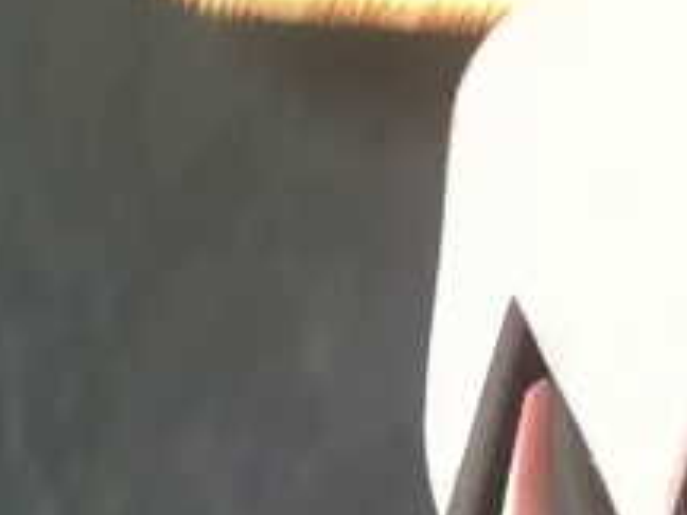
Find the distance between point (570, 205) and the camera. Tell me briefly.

Measured from the camera, point (570, 205) is 11 cm away.

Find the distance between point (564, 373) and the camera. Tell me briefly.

Measured from the camera, point (564, 373) is 10 cm away.

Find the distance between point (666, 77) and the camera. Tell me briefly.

Measured from the camera, point (666, 77) is 11 cm away.

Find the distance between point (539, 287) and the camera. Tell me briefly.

Measured from the camera, point (539, 287) is 11 cm away.

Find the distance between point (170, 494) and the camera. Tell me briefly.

Measured from the camera, point (170, 494) is 27 cm away.

